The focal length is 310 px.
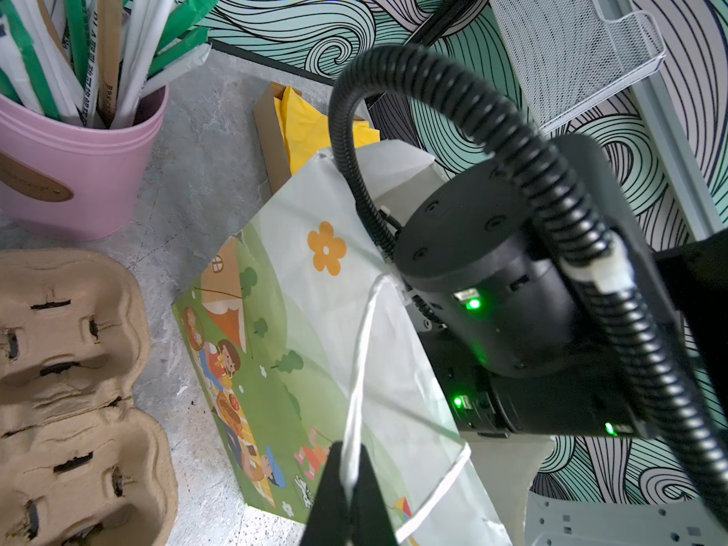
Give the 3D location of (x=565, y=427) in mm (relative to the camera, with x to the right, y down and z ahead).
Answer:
(81, 59, 128)

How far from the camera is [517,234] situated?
0.09 meters

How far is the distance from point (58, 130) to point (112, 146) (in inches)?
1.06

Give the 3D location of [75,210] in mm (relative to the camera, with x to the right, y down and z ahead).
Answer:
(-227, -46, 226)

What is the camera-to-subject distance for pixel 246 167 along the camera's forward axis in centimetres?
42.9

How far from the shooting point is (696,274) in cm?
12.6

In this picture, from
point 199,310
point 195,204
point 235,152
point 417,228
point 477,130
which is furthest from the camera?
point 235,152

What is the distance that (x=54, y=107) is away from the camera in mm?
161

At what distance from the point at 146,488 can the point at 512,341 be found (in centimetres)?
26.2

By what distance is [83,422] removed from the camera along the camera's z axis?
190 mm

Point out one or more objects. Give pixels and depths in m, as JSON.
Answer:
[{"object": "white picture bag", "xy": [291, 303], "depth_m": 0.167}]

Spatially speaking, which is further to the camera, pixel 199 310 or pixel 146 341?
pixel 199 310

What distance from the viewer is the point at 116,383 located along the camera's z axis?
0.21 metres

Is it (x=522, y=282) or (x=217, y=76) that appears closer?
(x=522, y=282)

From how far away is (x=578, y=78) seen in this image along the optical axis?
18.95 inches

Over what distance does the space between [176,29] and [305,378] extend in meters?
0.22

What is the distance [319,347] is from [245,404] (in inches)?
4.60

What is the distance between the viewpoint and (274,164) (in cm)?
43.7
